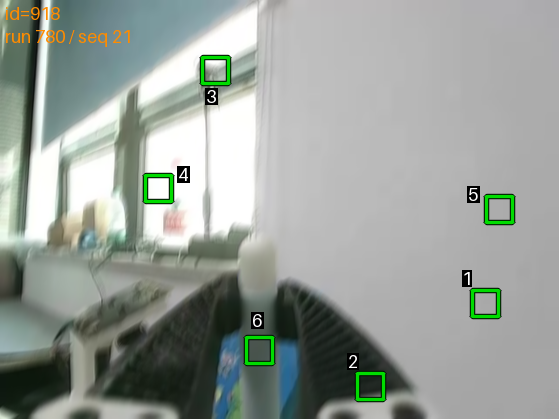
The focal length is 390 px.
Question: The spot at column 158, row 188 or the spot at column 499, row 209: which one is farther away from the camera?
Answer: the spot at column 158, row 188

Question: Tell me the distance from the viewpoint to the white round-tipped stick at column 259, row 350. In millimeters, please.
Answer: 126 mm

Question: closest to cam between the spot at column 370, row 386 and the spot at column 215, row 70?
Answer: the spot at column 370, row 386

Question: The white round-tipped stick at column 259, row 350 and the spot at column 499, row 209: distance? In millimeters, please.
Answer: 415 mm

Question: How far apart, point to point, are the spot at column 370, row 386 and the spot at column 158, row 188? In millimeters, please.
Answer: 1307 mm

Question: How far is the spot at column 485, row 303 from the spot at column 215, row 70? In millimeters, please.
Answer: 926 mm

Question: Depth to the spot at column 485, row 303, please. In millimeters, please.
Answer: 453 mm

